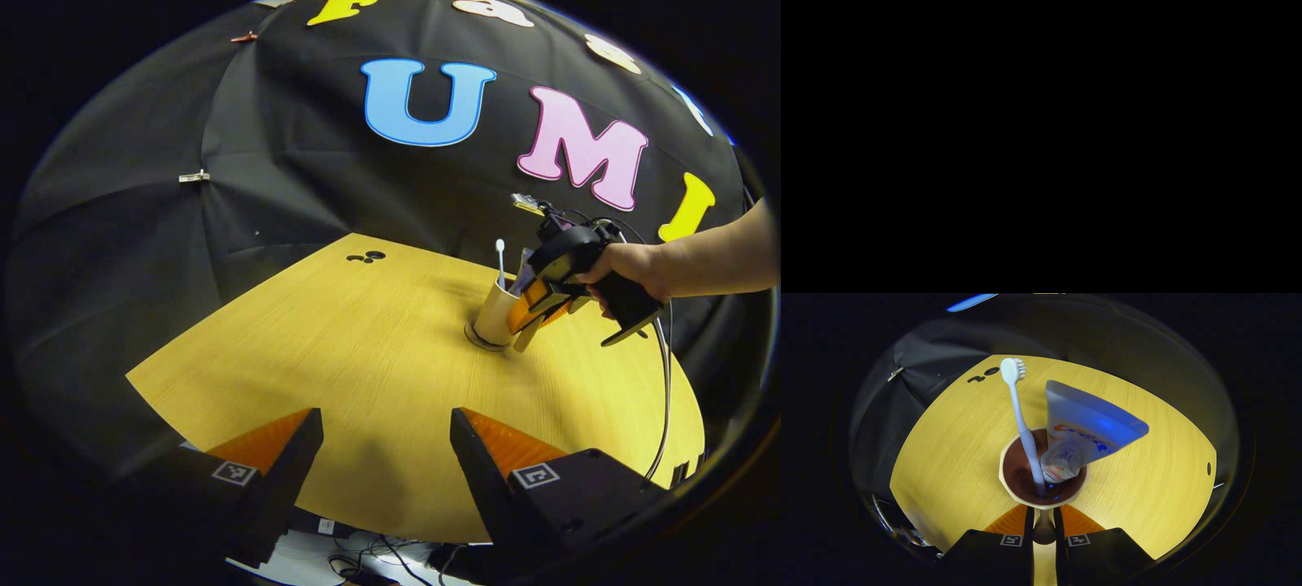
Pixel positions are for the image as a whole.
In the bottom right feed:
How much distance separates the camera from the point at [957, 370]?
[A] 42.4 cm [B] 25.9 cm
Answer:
A
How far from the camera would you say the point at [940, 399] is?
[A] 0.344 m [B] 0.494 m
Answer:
A
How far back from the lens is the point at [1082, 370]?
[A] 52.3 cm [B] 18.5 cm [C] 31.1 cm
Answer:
C
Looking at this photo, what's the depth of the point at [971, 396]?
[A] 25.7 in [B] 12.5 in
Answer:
B
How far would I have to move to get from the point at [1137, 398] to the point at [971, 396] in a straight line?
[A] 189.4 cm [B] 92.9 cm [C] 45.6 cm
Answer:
C
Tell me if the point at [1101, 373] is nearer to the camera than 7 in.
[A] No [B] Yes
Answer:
A
